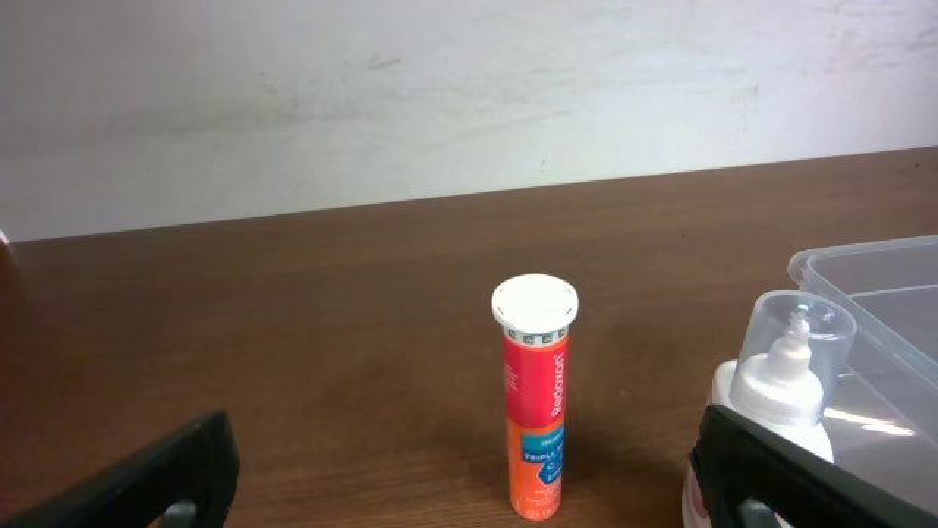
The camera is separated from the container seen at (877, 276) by 26.6 cm.
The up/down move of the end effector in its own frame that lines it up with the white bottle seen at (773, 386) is 5.3 cm down.
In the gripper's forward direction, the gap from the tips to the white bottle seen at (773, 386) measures 7.6 cm.
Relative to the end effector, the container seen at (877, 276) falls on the right.
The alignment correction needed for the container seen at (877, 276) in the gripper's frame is 23.0 cm right and 5.1 cm down.
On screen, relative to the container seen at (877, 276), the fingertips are lower.
